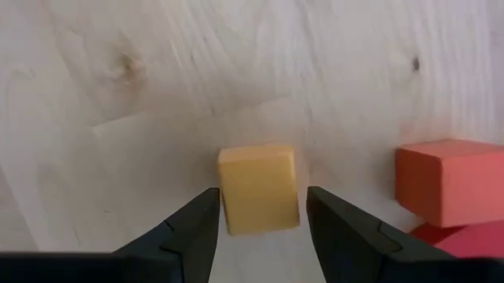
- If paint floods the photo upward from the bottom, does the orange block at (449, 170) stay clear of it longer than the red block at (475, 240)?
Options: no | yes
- yes
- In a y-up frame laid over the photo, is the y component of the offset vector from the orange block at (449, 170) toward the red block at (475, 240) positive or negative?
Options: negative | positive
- negative
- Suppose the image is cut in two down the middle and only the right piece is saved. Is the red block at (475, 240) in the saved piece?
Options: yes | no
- yes
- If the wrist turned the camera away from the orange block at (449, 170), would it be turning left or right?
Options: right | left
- left
